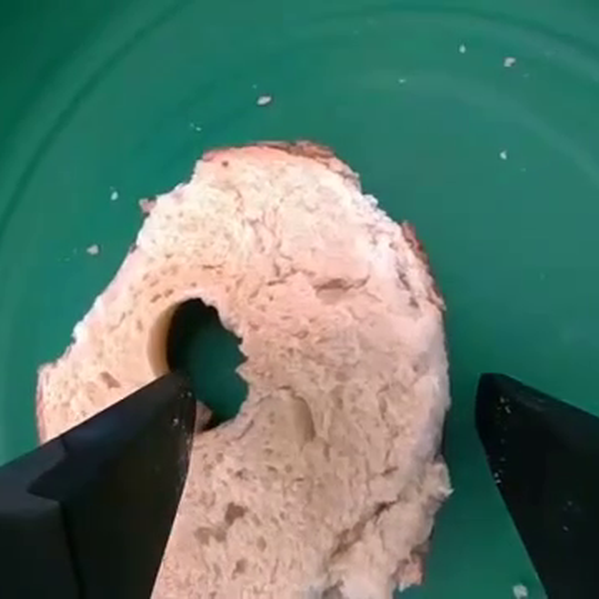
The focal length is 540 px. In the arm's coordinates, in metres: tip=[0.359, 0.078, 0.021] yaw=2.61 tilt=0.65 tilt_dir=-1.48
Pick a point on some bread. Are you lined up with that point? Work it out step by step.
Bread: pixel (283, 383)
Spot straight below the gripper: (342, 397)
Gap right in the picture ≈ -0.005 m
Gap up in the picture ≈ 0.003 m
Picture right, in the arm's axes = (cos(yaw), sin(yaw)) = (cos(2.61), sin(2.61)) = (-0.862, 0.507)
Picture up, in the arm's axes = (-sin(yaw), cos(yaw)) = (-0.507, -0.862)
Move = gap right · picture right + gap up · picture up = -0.005 · (-0.862, 0.507) + 0.003 · (-0.507, -0.862) = (0.003, -0.005) m
Goal = tip + move = (0.359, 0.078) + (0.003, -0.005) = (0.362, 0.073) m
Distance to move = √(0.003² + (-0.005)²) = 0.006 m
Lined up (within 0.02 m)? 0.006 < 0.02, so yes
